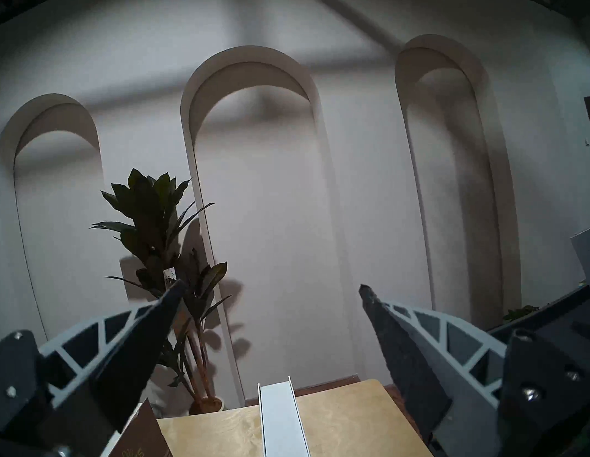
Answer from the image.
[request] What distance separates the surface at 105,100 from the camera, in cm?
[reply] 131.4 cm, roughly.
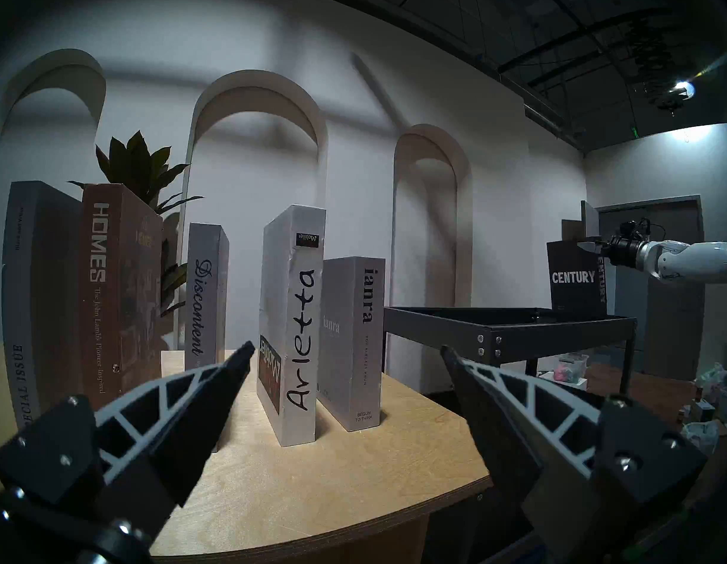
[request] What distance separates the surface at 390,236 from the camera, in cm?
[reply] 197.0 cm, roughly.
